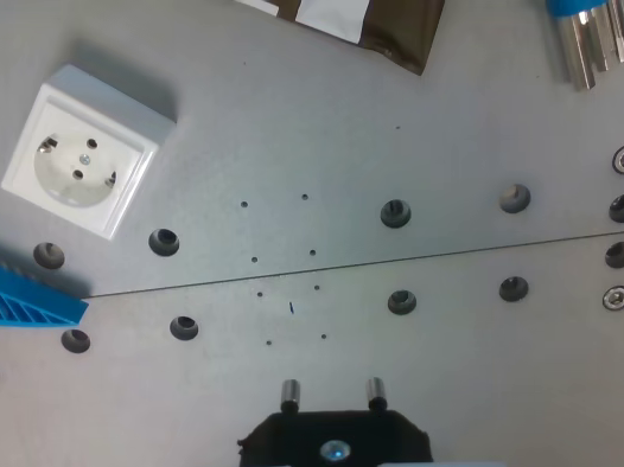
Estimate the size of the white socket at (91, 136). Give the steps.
True size ≈ 7.2 cm
Edge pixels: (51, 211), (116, 90)
Size in pixels = sqrt((116 - 51)^2 + (211 - 90)^2) = 137 px
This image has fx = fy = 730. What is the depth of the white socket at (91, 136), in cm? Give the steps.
Depth = focal length * true size / size in pixels = 730 * 7.2 / 137 = 38.4 cm
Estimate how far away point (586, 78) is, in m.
0.385
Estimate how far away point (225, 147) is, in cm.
40.8
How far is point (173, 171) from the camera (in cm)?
41.4
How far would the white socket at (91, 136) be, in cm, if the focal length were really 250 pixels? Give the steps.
Depth = focal length * true size / size in pixels = 250 * 7.2 / 137 = 13.1 cm
